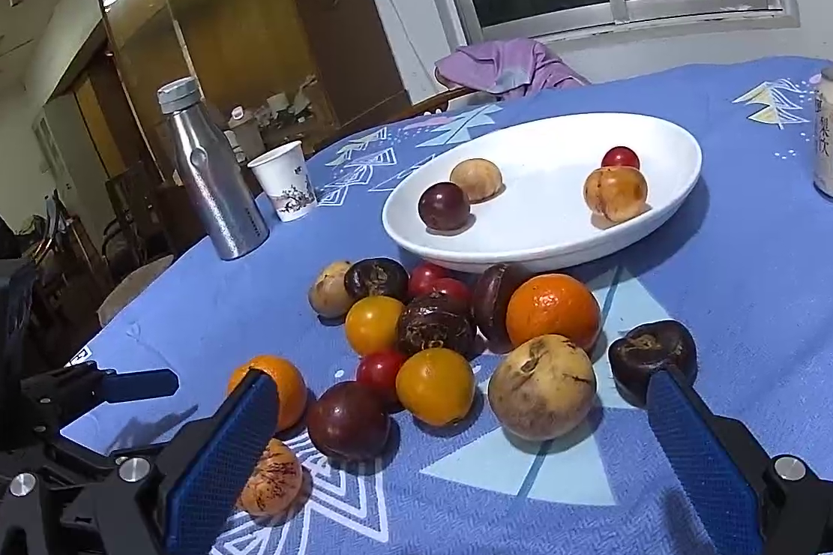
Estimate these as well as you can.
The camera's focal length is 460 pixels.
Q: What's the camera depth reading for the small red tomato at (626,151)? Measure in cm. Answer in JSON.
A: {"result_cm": 34.5}
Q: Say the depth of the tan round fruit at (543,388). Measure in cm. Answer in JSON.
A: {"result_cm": 17.5}
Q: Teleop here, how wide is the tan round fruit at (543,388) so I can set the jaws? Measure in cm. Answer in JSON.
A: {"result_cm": 4.5}
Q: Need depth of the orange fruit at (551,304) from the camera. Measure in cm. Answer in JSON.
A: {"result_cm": 21.2}
